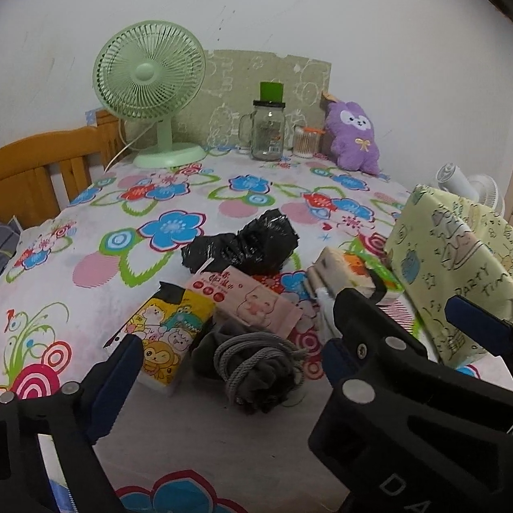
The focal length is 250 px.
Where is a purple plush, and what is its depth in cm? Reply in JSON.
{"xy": [354, 147], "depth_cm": 49.5}
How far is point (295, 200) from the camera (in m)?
0.367
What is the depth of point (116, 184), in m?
0.422
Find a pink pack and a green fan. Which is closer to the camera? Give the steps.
Pink pack: at (239, 296), depth ≈ 19.7 cm
Green fan: at (148, 72), depth ≈ 31.8 cm
Compare the depths: 19.7 < 31.8
Closer: pink pack
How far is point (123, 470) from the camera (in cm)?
10.1
